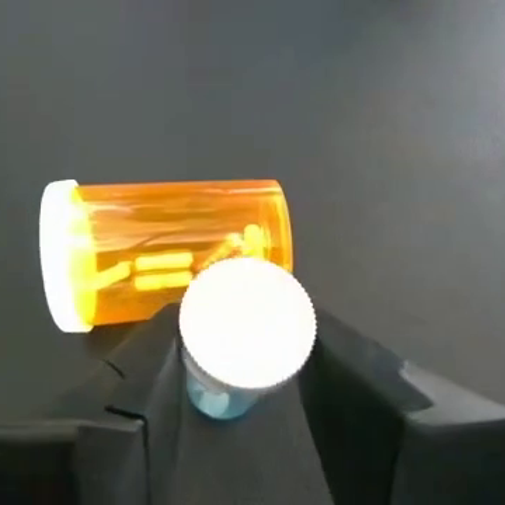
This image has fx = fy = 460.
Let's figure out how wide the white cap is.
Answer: 0.026 m.
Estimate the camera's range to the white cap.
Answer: 0.088 m.
